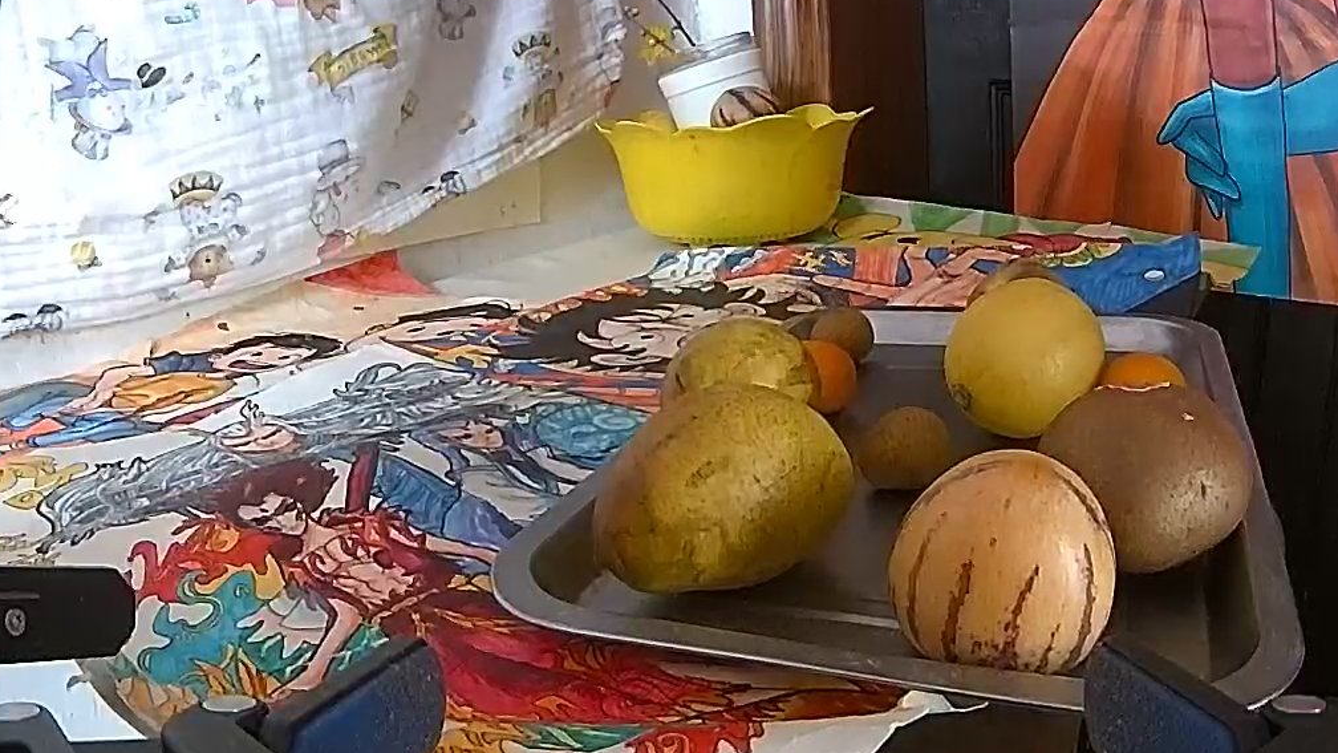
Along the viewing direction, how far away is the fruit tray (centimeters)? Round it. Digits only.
23
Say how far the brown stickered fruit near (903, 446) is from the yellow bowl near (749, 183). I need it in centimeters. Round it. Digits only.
44
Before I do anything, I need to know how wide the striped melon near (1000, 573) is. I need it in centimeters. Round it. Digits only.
5
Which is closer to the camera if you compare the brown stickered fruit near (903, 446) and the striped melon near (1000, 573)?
striped melon
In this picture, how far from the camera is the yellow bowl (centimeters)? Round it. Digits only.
71
